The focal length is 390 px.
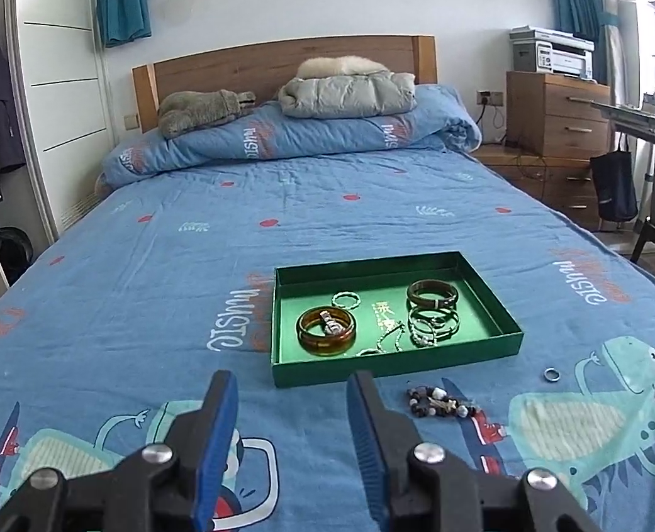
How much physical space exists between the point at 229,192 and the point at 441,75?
1419 mm

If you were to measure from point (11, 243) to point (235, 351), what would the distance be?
141.5cm

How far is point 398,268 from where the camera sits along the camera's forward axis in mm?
604

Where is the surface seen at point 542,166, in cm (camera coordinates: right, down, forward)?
(107.5, -49.7, 166.7)

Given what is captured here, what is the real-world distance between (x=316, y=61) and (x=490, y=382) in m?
1.538

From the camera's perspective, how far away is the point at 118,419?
1.216 ft

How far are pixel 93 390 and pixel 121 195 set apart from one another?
1.078 metres

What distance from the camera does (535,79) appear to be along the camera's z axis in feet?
5.191

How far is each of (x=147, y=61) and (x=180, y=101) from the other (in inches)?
22.39

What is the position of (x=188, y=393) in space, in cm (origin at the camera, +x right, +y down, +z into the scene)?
(-15.9, 14.8, 40.7)

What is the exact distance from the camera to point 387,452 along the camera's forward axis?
0.262 ft

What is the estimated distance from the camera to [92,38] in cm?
153.6

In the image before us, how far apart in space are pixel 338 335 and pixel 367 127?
1.176m

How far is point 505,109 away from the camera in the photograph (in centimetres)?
192.5

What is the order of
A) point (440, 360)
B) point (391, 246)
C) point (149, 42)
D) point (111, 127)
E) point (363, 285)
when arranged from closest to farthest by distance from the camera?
point (440, 360) → point (363, 285) → point (391, 246) → point (149, 42) → point (111, 127)

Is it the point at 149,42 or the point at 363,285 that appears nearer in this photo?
the point at 363,285

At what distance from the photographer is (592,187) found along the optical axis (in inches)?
68.23

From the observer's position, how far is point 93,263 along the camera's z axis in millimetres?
750

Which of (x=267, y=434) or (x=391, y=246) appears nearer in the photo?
(x=267, y=434)

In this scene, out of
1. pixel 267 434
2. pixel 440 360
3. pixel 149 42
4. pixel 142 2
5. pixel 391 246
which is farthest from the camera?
pixel 149 42

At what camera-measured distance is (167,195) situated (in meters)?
1.170

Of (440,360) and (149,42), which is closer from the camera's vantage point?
(440,360)

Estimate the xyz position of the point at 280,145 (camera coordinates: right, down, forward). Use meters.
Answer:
(-0.174, -0.465, 1.432)
